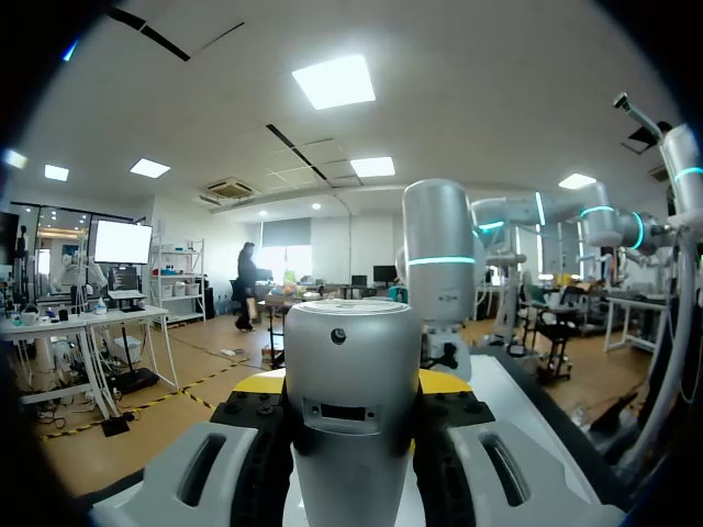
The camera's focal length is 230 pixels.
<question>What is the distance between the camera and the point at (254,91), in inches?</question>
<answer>Somewhere near 57.6 in.</answer>
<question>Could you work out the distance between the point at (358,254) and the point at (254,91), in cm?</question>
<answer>~406.0 cm</answer>
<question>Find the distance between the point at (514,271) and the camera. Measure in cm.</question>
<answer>Maybe 193.4 cm.</answer>
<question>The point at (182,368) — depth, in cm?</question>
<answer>It's 185.4 cm away.</answer>
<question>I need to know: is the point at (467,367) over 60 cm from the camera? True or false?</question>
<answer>False.</answer>
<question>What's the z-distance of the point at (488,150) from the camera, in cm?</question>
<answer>The camera is 244.3 cm from the point at (488,150).</answer>
